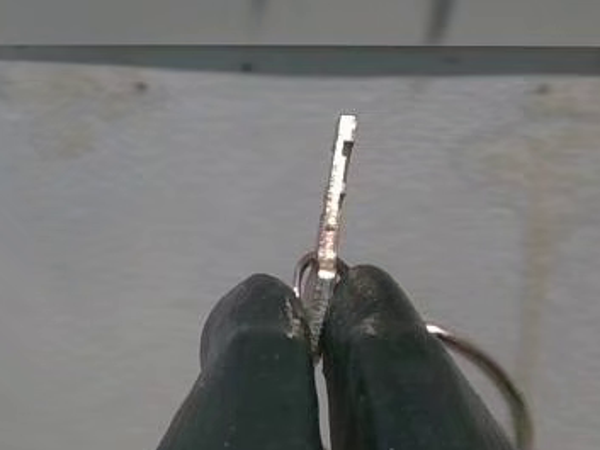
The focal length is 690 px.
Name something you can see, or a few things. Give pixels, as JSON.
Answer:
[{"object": "silver key", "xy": [335, 187]}]

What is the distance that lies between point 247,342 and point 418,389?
0.77 inches

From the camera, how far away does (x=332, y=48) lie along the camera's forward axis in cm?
30.4

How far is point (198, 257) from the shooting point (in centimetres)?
36.9

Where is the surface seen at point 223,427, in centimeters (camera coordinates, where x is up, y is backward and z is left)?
(-1.9, -6.4, 0.7)

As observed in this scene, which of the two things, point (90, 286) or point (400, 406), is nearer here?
point (400, 406)

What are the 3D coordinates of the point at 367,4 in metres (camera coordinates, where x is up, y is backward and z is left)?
(0.091, -0.291, -0.028)

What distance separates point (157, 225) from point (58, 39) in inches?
4.29

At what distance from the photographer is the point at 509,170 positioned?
29.5cm

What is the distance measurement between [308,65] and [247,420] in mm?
262

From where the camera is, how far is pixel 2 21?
14.33 inches

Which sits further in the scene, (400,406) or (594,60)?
(594,60)

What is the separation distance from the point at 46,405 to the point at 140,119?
0.227 meters

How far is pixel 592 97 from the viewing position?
10.83 inches

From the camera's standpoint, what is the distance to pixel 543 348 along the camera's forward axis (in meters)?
0.316

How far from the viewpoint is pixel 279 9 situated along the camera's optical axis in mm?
306

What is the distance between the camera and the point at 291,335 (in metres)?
0.079

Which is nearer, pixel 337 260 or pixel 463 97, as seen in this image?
pixel 337 260
